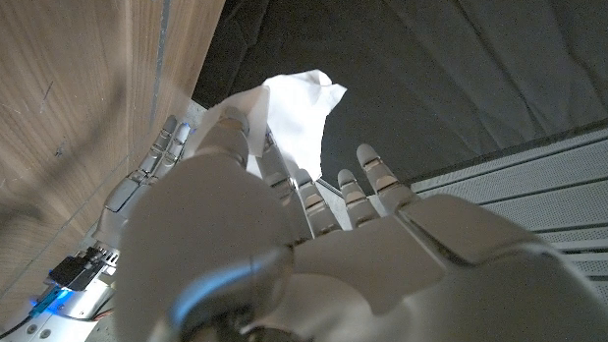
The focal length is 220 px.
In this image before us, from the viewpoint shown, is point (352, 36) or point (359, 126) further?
point (359, 126)

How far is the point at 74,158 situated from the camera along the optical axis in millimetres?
336

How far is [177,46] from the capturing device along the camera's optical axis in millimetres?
448

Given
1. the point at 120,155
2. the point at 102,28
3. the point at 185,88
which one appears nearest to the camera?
the point at 102,28

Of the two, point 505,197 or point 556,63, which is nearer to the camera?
point 556,63

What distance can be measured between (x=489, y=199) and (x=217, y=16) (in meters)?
1.43

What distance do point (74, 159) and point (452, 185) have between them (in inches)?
61.74

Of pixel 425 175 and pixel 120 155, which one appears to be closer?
pixel 120 155

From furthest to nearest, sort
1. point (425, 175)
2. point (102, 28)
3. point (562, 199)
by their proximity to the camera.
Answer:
1. point (562, 199)
2. point (425, 175)
3. point (102, 28)

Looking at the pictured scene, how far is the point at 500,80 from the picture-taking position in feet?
1.71

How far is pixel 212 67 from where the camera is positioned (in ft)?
2.44

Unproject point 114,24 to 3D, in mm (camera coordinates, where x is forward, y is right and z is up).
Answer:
(253, -217, 154)

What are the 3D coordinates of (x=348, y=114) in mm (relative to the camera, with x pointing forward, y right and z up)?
(724, 145, 170)

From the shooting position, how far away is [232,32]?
2.064ft

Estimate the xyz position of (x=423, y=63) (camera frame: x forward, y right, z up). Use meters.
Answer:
(0.541, 0.291, 0.239)

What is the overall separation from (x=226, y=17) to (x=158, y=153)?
454 mm

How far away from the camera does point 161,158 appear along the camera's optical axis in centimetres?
32.4

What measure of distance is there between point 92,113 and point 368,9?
54.2 centimetres

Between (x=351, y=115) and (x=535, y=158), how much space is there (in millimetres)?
938

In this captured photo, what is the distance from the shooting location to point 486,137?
2.102 ft

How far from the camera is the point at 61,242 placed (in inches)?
18.63

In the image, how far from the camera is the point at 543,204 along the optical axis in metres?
1.01

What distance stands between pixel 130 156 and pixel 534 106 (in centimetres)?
102.7
